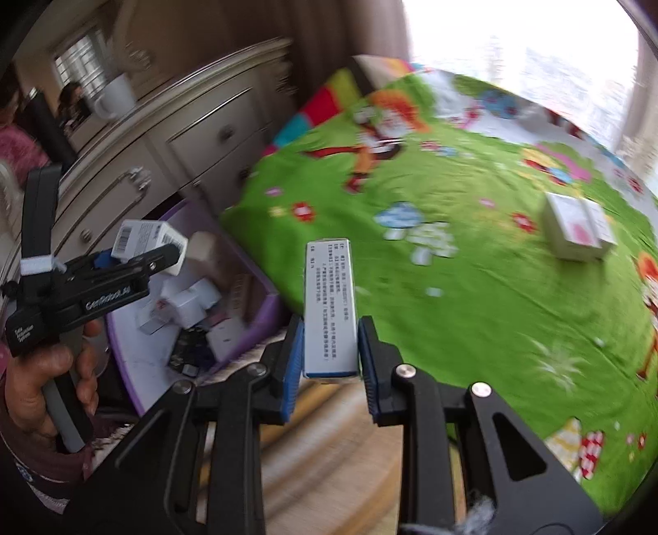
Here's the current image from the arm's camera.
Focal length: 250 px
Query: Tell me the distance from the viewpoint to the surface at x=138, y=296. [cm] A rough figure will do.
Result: 13 centimeters
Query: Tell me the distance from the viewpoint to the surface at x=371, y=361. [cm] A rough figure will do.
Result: 8 centimeters
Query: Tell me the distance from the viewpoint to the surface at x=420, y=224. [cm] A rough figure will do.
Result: 28 centimeters
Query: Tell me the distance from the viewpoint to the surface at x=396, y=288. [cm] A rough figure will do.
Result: 24 centimeters
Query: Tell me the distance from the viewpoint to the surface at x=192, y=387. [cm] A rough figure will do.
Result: 6 centimeters
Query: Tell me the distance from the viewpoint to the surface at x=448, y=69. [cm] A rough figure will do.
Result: 47 centimeters
